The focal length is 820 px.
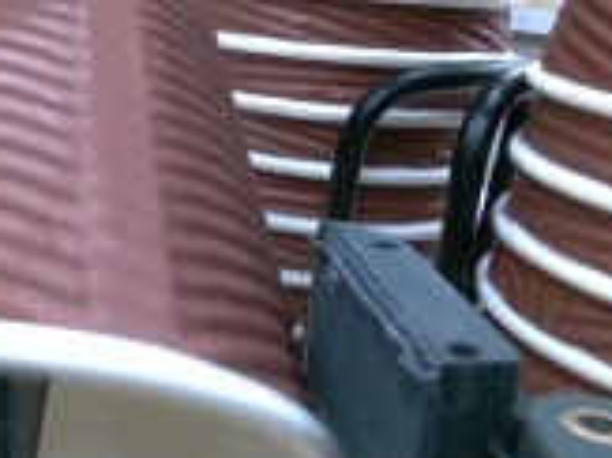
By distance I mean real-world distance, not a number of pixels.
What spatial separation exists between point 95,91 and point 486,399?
53 mm

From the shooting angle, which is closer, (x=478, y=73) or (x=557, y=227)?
(x=557, y=227)

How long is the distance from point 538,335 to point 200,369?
9.5 centimetres

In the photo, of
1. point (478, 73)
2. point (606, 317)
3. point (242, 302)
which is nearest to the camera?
point (242, 302)

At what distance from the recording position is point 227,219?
100mm

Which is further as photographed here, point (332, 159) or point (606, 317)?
point (332, 159)

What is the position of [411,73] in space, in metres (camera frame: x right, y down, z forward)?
(0.022, -0.034, 0.190)

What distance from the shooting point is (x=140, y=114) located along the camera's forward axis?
9.7 centimetres

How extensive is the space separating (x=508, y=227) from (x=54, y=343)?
0.12 m

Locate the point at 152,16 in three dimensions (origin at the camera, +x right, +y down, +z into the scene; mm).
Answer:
(-21, -29, 110)

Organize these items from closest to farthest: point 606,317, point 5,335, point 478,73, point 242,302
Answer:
point 5,335
point 242,302
point 606,317
point 478,73

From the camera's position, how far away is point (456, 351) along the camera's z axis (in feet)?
0.26

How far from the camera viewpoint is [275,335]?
89 millimetres

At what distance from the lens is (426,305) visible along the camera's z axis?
0.09 meters

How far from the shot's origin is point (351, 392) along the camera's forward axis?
88 mm

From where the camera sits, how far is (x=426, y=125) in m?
0.20

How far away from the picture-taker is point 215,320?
8.9 cm

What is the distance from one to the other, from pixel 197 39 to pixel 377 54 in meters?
0.09

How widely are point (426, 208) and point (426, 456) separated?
13.8cm

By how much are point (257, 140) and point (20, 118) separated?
0.12 meters

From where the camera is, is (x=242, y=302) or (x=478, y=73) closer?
(x=242, y=302)

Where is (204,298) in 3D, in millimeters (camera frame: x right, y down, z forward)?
(-11, 8, 89)

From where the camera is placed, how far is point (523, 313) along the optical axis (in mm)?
166
